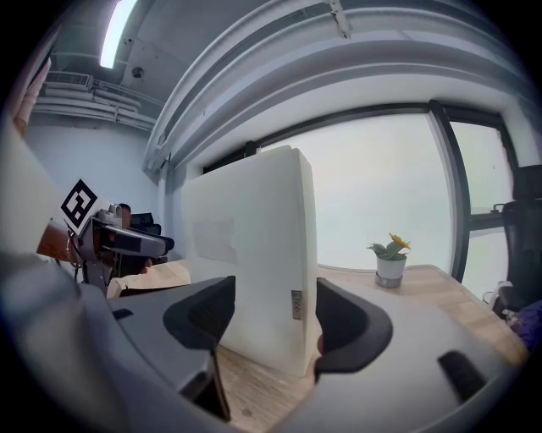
Q1. camera-to-pixel 220,113 minus camera-to-pixel 162,242, in mm? Use a full sentence.
A1. Compared with pixel 162,242, pixel 220,113 is farther from the lens by 888 millimetres.

Q2. camera distance: pixel 349,141 less than pixel 311,243? True or false?
A2. false

Q3. Length of the straight line joining pixel 386,177 and pixel 349,141, in mm? Use a full sentence.
A3. A straight line from pixel 386,177 to pixel 349,141 would be 382 millimetres long.

Q4. If I'm looking through this camera, how far away is pixel 252,172, in mm? Use a full sentence.
A4. From where the picture was taken, pixel 252,172 is about 129 millimetres away.

Q5. Range to pixel 290,163, in mm? Use a full sentence.
A5. Looking through the camera, pixel 290,163 is about 112 millimetres away.

Q6. How far off is pixel 386,177 from whoever took this picture, in mm? Use a full sentence.
A6. Pixel 386,177 is at a depth of 689 millimetres.

